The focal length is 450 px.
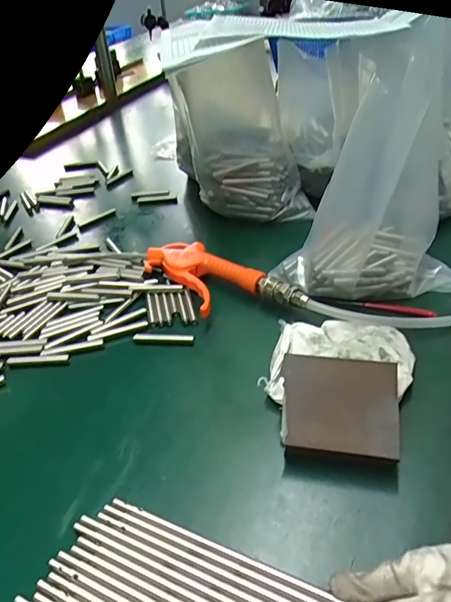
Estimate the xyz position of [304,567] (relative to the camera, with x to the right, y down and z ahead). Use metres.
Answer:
(0.047, 0.157, 0.266)

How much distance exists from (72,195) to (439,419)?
23.79 inches

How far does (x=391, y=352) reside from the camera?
0.361 meters

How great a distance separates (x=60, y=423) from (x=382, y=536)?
25.1 centimetres

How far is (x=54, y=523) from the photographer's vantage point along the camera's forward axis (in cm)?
29.9

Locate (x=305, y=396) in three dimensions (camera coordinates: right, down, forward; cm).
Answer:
(5.6, 6.7, 31.5)

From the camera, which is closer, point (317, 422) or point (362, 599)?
point (362, 599)

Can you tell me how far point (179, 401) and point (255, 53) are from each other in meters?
0.357

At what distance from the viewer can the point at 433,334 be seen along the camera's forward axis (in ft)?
1.299

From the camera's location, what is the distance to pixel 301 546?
27.5 cm

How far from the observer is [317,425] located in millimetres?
306

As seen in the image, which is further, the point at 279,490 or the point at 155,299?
the point at 155,299

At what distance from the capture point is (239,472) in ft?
1.032

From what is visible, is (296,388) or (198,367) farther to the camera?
(198,367)

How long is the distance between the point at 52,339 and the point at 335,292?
10.90 inches

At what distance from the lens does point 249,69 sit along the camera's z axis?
48.4cm

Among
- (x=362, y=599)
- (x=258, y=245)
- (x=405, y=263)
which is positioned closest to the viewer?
(x=362, y=599)

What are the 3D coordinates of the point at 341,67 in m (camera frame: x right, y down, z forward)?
(0.130, -0.261, 0.505)

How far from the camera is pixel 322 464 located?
318 mm

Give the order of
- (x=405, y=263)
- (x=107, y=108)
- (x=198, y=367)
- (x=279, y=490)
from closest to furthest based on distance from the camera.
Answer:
(x=279, y=490) < (x=198, y=367) < (x=405, y=263) < (x=107, y=108)

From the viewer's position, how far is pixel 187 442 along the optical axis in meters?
0.340

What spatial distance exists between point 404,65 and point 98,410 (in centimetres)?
36.0

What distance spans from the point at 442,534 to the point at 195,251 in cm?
34.4
